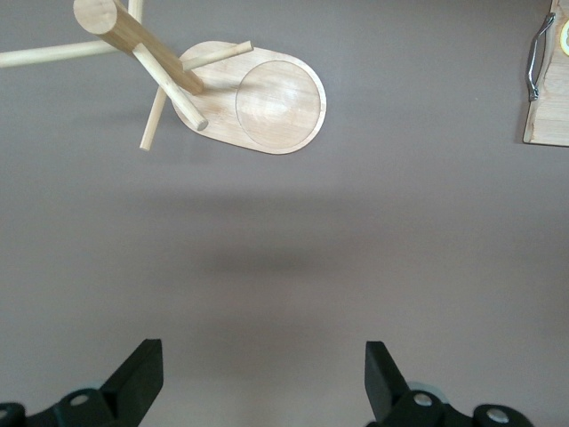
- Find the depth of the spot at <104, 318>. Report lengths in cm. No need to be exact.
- roughly 55 centimetres
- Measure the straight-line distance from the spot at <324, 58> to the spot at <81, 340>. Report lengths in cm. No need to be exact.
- roughly 58 centimetres
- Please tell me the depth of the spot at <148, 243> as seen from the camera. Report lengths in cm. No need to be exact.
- roughly 52 centimetres
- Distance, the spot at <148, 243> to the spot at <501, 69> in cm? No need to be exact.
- roughly 59 centimetres
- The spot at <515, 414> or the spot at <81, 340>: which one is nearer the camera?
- the spot at <515, 414>
